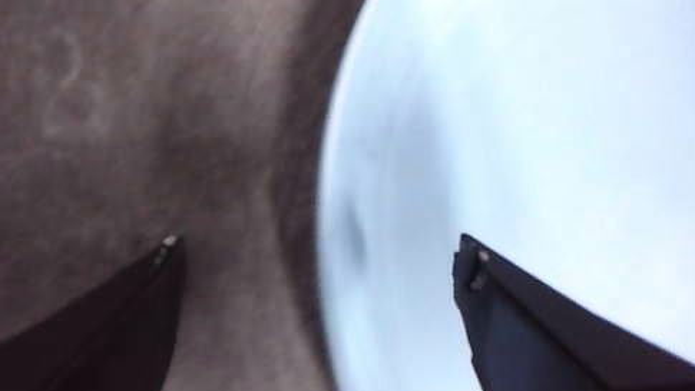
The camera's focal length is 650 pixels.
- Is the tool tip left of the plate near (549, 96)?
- yes
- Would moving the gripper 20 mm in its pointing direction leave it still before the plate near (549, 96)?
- yes
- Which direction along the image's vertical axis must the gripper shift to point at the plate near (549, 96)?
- up
